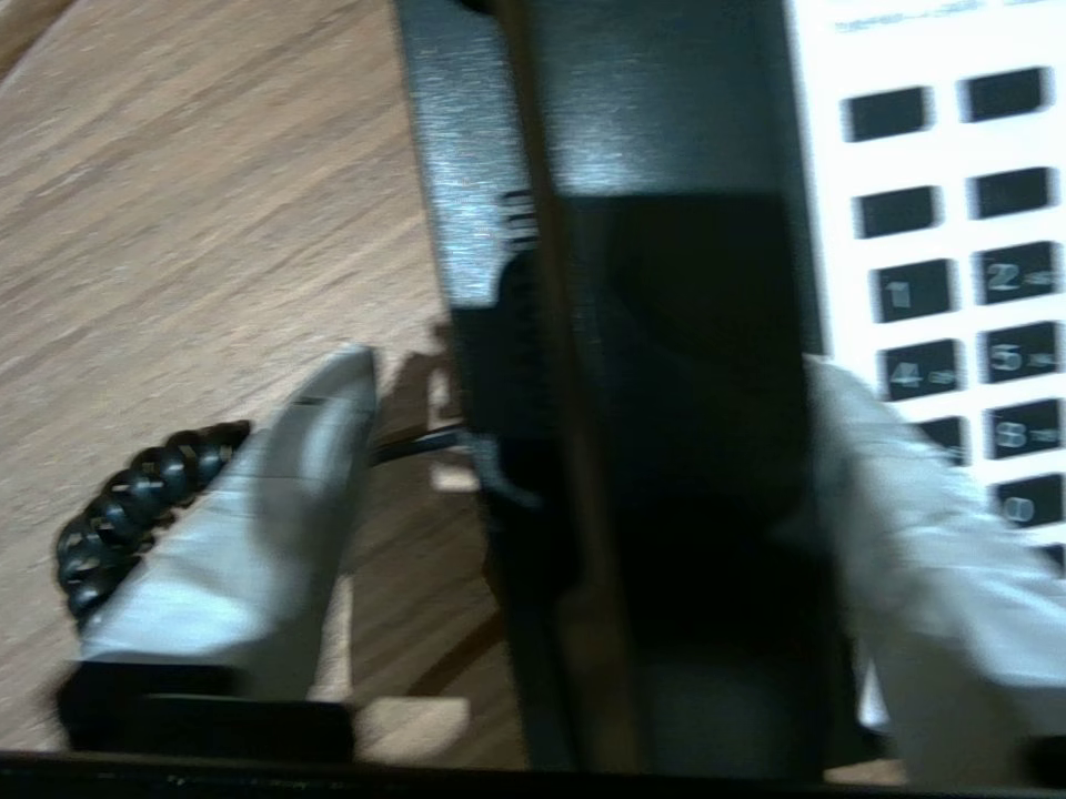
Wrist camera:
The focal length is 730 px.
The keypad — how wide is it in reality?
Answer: 0.4 inches
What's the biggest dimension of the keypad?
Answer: 0.6 inches
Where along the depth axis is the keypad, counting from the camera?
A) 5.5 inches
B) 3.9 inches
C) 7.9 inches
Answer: A
